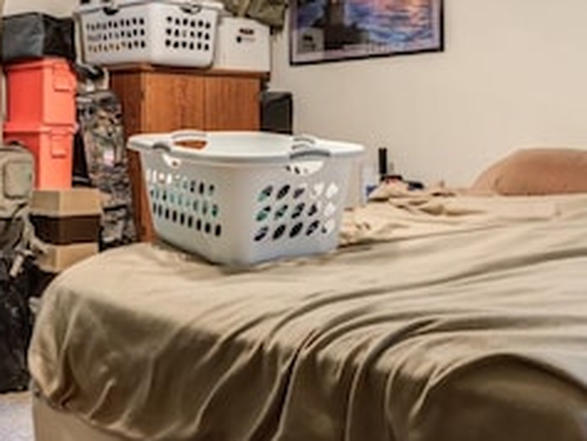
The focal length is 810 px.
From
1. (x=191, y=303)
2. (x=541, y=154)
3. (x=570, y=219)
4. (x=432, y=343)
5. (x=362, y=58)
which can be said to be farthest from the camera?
(x=362, y=58)

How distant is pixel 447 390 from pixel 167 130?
2759 mm

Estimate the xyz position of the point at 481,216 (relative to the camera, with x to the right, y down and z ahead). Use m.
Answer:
(0.59, -0.02, 2.59)

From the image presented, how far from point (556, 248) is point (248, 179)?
0.75 meters

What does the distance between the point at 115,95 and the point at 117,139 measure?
0.22m

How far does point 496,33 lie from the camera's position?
339cm

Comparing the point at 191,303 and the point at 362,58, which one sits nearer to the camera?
the point at 191,303

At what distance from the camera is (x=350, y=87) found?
3943 mm

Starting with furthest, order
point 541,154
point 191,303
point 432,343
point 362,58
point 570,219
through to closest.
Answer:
point 362,58, point 541,154, point 570,219, point 191,303, point 432,343

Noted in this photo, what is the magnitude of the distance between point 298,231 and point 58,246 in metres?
1.64

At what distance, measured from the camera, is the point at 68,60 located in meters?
3.54

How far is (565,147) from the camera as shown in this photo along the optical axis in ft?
10.4

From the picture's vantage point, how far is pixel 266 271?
1.83 metres

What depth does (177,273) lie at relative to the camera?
184 centimetres

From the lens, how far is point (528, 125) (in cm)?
333

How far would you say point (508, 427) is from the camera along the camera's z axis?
1.11 m

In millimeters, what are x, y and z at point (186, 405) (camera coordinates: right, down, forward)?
(-198, 337, 1568)

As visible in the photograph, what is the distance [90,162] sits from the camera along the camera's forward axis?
3.58 meters

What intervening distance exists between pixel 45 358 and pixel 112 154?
6.03ft

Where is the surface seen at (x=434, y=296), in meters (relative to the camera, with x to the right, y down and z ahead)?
(0.26, 0.14, 1.54)

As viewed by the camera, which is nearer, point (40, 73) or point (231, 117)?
point (40, 73)

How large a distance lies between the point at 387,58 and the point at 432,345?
2703mm
